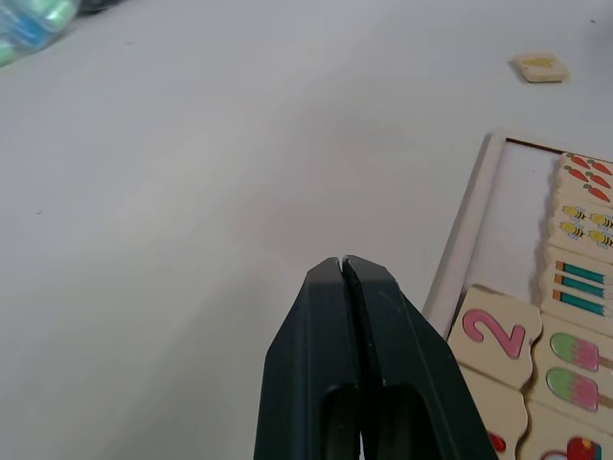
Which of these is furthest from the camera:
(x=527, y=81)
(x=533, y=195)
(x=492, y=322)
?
(x=527, y=81)

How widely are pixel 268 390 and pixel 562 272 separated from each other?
15.0 cm

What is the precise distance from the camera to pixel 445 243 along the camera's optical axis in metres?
0.175

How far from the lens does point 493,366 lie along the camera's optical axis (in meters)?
0.134

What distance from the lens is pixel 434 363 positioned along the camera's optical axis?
6.4cm

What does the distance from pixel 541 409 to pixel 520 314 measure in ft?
0.116

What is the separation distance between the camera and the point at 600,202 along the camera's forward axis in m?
0.184

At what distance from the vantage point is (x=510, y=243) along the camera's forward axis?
6.78 inches

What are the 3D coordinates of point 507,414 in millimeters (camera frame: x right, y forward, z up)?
(66, 123, -60)

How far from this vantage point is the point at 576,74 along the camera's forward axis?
284mm

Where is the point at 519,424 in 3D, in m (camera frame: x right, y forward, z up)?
(0.069, 0.120, -0.062)

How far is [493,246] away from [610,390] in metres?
0.067

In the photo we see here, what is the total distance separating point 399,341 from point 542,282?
12.3 cm

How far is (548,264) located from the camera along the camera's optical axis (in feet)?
0.531

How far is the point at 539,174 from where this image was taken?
0.671ft

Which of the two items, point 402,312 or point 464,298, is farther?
point 464,298

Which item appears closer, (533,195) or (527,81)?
(533,195)

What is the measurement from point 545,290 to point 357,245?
80 mm

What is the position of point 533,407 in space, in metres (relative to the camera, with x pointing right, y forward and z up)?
(0.076, 0.124, -0.059)

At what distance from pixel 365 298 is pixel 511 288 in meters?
0.111

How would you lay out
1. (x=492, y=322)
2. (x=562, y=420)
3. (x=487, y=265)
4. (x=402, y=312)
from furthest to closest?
(x=487, y=265) → (x=492, y=322) → (x=562, y=420) → (x=402, y=312)

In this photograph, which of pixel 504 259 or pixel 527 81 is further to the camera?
pixel 527 81

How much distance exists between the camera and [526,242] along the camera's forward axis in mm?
172
